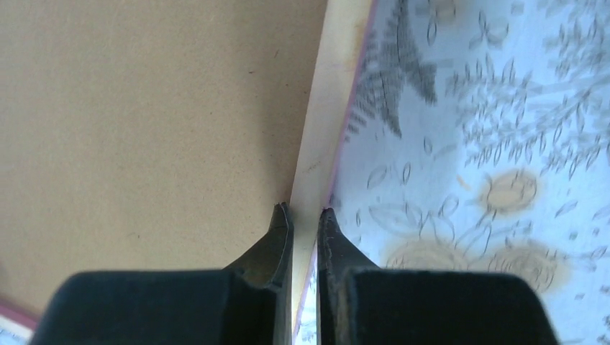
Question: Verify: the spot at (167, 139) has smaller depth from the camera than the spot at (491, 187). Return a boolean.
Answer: false

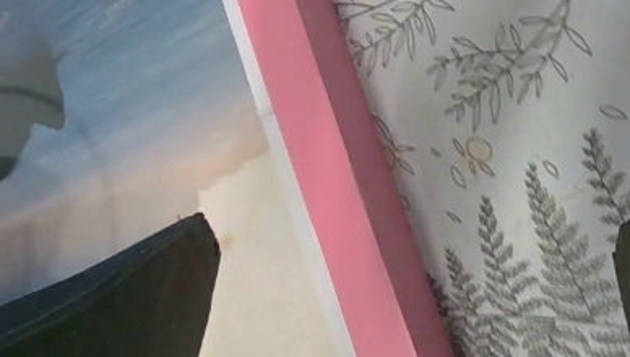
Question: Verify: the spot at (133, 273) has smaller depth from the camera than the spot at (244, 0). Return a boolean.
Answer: true

